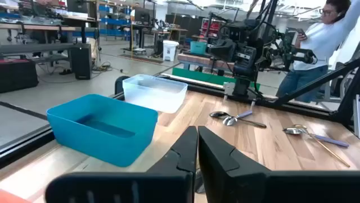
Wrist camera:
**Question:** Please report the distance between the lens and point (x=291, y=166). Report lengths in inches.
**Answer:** 15.4

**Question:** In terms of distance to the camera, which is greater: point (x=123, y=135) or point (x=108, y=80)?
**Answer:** point (x=108, y=80)

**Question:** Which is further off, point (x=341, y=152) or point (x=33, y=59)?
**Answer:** point (x=33, y=59)

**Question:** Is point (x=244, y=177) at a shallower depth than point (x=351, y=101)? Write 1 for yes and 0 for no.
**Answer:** 1

